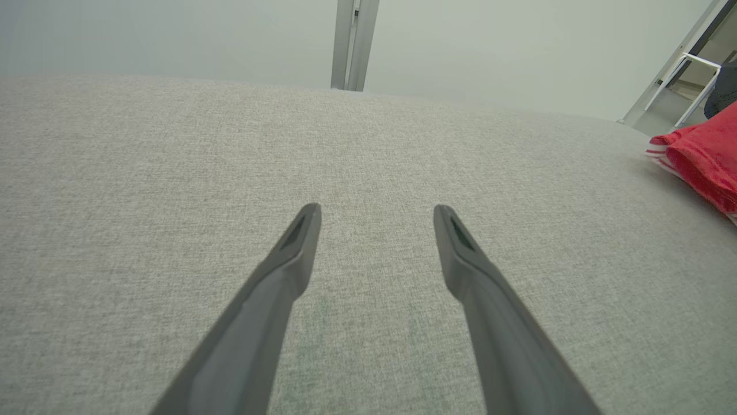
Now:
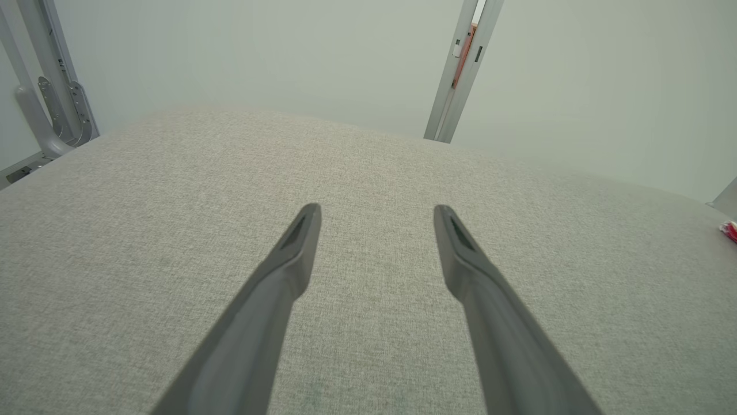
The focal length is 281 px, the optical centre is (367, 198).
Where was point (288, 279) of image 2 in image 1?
on the gripper
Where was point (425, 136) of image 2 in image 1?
[333, 82]
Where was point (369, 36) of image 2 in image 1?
out of view
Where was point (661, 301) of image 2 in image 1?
[622, 279]
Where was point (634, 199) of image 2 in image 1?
[566, 134]
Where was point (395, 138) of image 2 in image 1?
[270, 92]
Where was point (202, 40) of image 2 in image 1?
out of view
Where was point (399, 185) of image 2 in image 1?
[259, 174]
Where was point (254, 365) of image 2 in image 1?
on the gripper
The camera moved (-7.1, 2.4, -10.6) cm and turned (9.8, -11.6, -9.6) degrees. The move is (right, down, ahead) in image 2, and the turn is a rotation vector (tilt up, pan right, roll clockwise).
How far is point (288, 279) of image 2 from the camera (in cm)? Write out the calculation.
In image 1: it moves with the camera, so can't triangulate
Depth ~ 7.6 cm
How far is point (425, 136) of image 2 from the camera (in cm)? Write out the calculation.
In image 1: (333, 82)
Lens distortion: small
With the camera's turn undone = (333, 82) rotated by (-9.8, 11.6, 9.6) degrees = (405, 136)
Disparity in x = 405 - 425 = -20 px
Pixels from centre = 405 - 367 = 38 px
Depth = (focal length * move right - pixels from centre * move ahead) / disparity = (281 * (-7.1) - 38 * (-10.6)) / (-20) = (-1995.1 - (-402.8)) / (-20) = -1592.3 / (-20) = 79.6 cm
